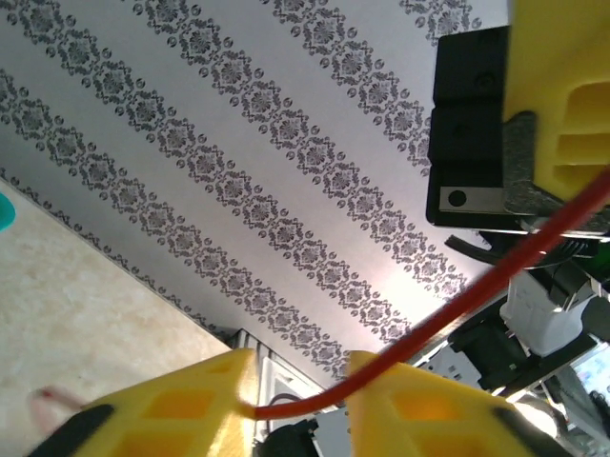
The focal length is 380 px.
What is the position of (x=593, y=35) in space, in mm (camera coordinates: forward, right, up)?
(61, 48, 32)

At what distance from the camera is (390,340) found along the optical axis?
75.1 cm

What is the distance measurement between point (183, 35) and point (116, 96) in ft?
0.45

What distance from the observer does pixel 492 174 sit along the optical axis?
12.9 centimetres

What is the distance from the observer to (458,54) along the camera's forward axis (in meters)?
0.13

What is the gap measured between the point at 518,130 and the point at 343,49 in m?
0.53

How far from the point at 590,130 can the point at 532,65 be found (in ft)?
0.06

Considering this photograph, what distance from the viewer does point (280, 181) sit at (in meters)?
0.62

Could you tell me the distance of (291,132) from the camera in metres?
0.59

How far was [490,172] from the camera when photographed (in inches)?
5.11

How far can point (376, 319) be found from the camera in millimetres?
730

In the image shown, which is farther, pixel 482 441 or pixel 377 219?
pixel 377 219

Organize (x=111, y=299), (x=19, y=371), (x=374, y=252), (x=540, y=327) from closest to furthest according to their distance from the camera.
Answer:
(x=540, y=327), (x=19, y=371), (x=111, y=299), (x=374, y=252)

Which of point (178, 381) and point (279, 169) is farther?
point (279, 169)

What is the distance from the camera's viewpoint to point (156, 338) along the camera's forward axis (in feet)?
1.81

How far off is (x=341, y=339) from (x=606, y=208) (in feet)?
2.26

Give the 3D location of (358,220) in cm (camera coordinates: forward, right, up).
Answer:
(64.9, 10.4, 1.9)
